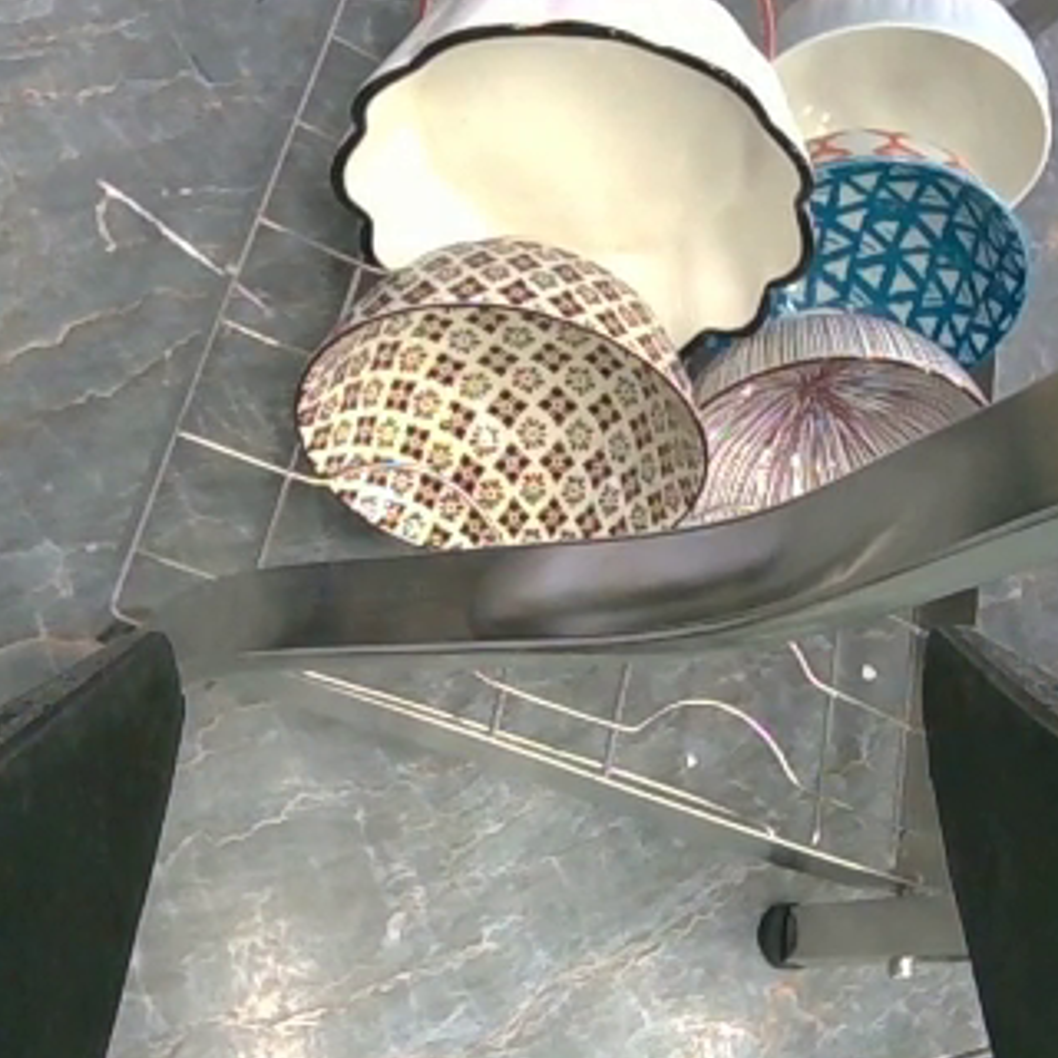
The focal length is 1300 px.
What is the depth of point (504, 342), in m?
0.36
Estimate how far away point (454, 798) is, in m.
0.42
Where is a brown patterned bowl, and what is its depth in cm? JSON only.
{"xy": [497, 395], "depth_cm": 39.0}
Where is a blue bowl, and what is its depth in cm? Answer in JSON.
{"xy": [924, 252], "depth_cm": 43.7}
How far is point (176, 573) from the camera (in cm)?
39.8
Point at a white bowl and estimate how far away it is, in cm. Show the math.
Position in the image: (586, 104)
Edge pixels: (372, 78), (806, 195)
Span in the image = sqrt((806 - 372)^2 + (195 - 78)^2) = 449 px
Actual span: about 12.8 cm
Depth = focal length * actual span / span in the image = 1300 * 12.8 / 449 = 37.1 cm
